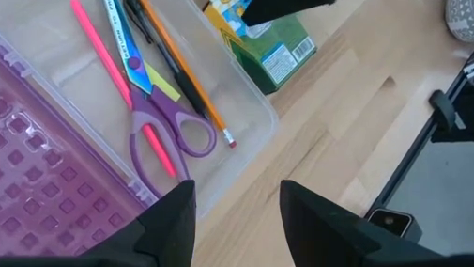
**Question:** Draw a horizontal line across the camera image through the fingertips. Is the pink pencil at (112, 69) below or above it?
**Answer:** Above.

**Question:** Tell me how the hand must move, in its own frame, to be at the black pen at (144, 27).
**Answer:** 2.7 inches left / 2.3 inches up / 7.0 inches forward.

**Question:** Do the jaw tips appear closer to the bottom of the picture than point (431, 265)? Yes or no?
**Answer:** No.

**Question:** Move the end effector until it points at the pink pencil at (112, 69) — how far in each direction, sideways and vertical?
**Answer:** 3.5 inches left / 1.1 inches up.

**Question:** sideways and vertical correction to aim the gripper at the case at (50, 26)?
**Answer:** 5.4 inches left / 2.3 inches up.

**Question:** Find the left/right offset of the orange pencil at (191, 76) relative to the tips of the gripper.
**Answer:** 1.1 inches left.

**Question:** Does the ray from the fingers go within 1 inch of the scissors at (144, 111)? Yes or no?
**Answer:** No.

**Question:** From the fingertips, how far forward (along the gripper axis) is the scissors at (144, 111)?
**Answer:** 5.3 inches.

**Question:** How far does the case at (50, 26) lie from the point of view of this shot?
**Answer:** 9.2 inches.

